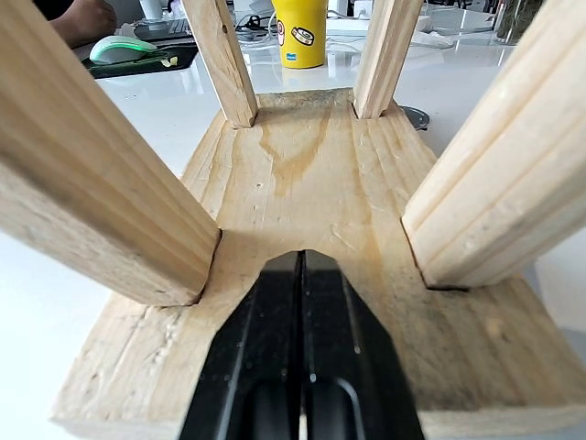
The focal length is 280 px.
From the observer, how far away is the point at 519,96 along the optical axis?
6.7 centimetres

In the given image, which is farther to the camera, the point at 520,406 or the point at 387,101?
the point at 387,101

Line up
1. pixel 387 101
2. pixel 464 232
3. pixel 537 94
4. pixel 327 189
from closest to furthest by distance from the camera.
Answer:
pixel 537 94
pixel 464 232
pixel 327 189
pixel 387 101

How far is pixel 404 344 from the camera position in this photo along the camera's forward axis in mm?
81

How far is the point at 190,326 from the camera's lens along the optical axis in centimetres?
9.0

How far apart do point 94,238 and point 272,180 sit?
0.306 ft

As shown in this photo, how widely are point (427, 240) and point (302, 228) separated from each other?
49 millimetres

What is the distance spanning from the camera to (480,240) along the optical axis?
0.268 ft

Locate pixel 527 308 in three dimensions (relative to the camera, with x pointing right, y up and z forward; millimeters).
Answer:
(71, -21, 86)

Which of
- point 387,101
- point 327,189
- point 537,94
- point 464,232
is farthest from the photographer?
point 387,101

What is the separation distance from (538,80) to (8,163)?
0.120 m

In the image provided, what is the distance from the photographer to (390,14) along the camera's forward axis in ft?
0.550

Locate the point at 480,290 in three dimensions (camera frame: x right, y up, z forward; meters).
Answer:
(0.059, -0.016, 0.090)

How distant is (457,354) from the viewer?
78 mm

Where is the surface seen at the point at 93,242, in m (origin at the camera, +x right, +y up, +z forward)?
(-0.053, -0.001, 0.072)

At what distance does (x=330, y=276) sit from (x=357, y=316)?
15 mm

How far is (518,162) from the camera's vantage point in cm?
6.7

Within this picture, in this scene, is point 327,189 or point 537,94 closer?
point 537,94

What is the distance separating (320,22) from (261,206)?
431mm

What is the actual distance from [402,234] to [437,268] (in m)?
0.026

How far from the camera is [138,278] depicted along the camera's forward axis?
3.20 inches

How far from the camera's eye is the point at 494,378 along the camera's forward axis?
7.4cm

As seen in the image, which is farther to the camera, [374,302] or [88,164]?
[374,302]
